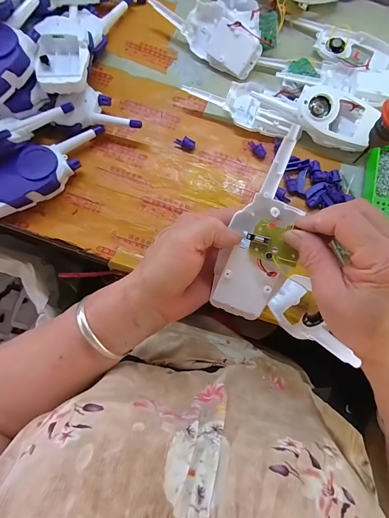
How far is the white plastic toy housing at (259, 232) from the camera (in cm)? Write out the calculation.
Opposite edges: (299, 126), (233, 315)
True span ≈ 16.9 cm
Span in pixels = √((299 − 233)² + (315 − 126)²) = 200 px
Focal length ≈ 310 px
Depth = focal length × true span ÷ span in pixels = 310 × 16.9 ÷ 200 = 26.2 cm
